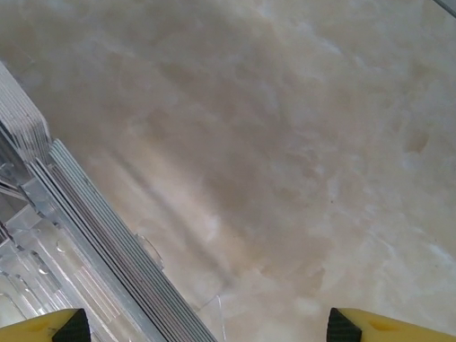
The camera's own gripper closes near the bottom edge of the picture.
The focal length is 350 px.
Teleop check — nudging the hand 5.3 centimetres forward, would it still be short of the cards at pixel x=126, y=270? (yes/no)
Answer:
No.
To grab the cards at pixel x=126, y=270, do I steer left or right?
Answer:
left
